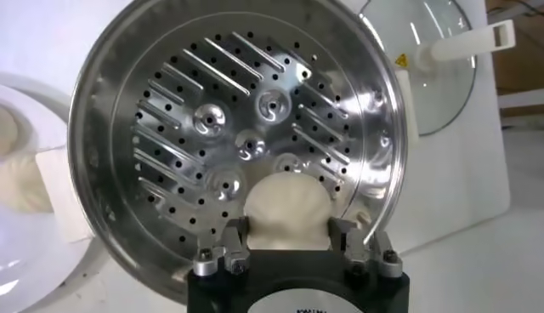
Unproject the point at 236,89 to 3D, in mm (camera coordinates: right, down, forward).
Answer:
(-42, -74, 304)

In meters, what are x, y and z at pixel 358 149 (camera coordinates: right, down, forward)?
(0.102, -0.010, 0.342)

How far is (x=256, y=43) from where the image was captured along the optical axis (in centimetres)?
30.4

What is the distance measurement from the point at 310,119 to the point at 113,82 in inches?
8.03

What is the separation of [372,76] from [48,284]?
0.497 metres

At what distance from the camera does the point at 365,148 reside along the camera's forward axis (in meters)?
0.340

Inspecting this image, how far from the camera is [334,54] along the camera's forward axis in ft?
1.047

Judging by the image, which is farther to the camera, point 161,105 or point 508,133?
point 508,133

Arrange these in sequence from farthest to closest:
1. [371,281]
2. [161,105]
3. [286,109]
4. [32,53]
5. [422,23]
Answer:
[422,23] > [32,53] > [286,109] > [161,105] > [371,281]

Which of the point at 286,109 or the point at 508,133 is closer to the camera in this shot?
the point at 286,109

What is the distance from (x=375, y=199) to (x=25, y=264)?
1.552ft

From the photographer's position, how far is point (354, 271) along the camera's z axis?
0.144 metres

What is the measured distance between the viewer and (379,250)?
0.520ft

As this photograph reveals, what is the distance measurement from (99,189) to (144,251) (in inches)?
2.74

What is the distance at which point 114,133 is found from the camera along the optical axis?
0.267 m

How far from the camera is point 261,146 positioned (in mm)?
317

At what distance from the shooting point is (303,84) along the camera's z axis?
1.055ft

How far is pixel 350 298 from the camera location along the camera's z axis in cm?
12.7

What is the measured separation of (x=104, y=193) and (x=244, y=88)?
0.170 m

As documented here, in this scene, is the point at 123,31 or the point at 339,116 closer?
the point at 123,31

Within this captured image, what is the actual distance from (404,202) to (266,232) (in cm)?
41.4

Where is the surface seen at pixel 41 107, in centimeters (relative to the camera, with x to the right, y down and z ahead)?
(-30.8, -6.6, 36.3)

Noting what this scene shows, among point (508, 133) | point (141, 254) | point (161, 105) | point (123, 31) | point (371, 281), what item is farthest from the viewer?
point (508, 133)
